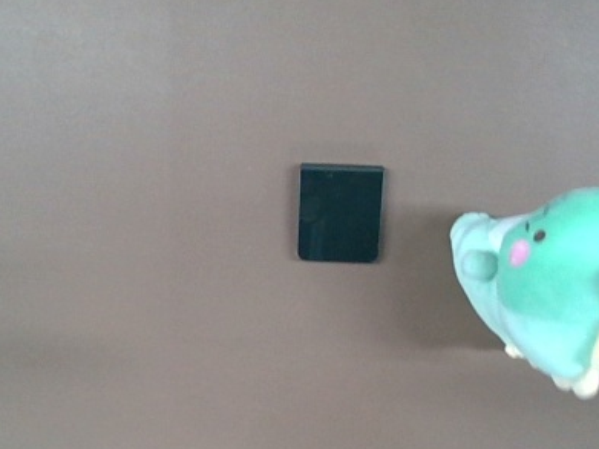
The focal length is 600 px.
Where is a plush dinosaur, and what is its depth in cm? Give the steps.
Pixel: (569, 279)
Endpoints: (550, 203), (592, 396)
Size in the image = sqrt((592 - 550)^2 + (396 - 203)^2) = 198 px
Actual size ≈ 12.7 cm
Distance = focal length * actual size / size in the image = 600 * 12.7 / 198 = 38.5 cm
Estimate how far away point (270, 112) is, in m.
0.509
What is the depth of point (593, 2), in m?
0.466
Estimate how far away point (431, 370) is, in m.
0.566
